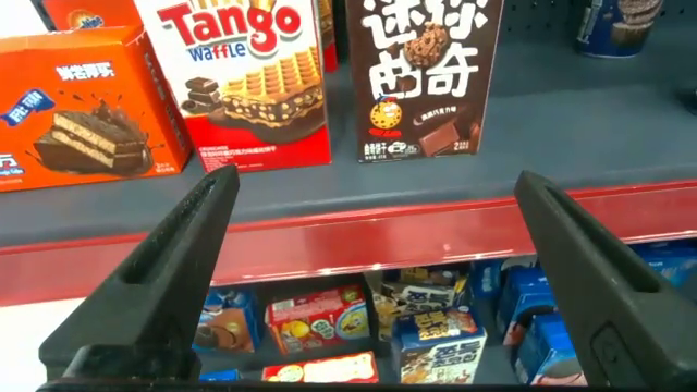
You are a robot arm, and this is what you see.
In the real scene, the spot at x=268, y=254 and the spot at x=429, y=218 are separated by 110 mm, point to point.
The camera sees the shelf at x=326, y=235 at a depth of 237 mm.
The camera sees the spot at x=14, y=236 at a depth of 247 mm.
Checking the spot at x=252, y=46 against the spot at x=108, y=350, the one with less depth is the spot at x=108, y=350.
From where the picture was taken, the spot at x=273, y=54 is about 218 mm away.
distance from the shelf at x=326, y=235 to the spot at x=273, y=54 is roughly 118 mm
